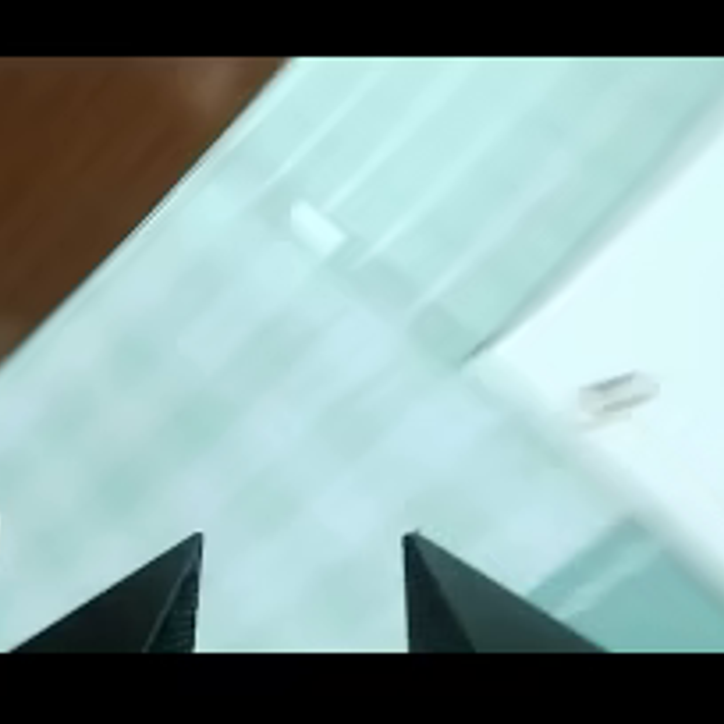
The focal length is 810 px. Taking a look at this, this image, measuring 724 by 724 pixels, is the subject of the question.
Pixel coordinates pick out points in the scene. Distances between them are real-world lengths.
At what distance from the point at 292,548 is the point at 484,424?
0.141 m

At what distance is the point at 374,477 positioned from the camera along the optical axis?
0.499 metres

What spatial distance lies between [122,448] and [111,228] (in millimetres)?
164

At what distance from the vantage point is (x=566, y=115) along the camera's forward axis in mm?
529

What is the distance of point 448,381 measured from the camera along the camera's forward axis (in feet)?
1.637

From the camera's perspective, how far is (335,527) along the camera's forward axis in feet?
1.631

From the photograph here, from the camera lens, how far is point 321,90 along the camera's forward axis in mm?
598

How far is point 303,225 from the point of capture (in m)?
0.569

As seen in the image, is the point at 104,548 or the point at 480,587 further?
the point at 104,548

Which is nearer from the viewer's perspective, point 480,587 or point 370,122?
point 480,587

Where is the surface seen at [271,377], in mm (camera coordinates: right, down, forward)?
(-60, 11, 538)

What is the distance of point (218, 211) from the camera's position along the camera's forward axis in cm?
59.9

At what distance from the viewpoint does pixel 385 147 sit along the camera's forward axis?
566 mm

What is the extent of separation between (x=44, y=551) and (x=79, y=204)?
0.257 meters

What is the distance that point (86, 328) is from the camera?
0.617m

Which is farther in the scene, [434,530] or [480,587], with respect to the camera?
[434,530]

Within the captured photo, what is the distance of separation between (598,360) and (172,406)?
0.286 metres

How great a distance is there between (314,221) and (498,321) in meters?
0.151

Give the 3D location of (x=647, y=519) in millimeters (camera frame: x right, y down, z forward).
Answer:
(150, 84, 440)

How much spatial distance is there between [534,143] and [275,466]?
262mm

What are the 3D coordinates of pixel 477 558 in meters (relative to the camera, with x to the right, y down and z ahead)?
(0.065, 0.112, 0.462)
